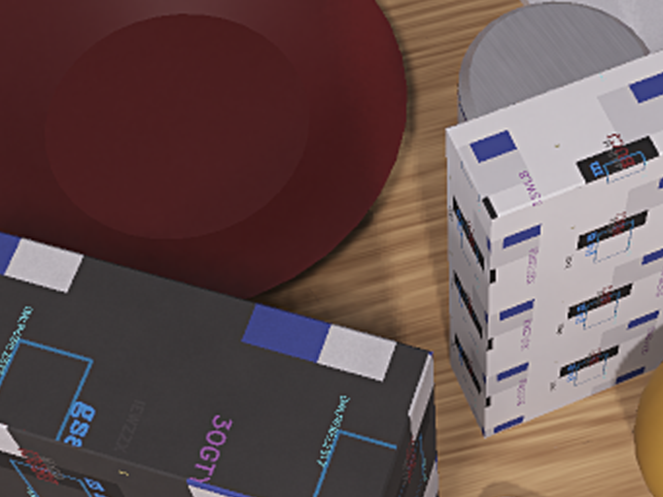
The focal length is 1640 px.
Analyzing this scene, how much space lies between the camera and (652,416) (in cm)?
58.7

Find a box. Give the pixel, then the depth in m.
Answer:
[584,230], 0.516 m

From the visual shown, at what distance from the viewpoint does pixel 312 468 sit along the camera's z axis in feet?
1.529

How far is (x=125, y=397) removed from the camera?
1.577 feet

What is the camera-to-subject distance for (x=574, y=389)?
0.639m

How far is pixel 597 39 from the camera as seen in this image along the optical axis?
60.0 centimetres

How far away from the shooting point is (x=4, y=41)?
73.4cm
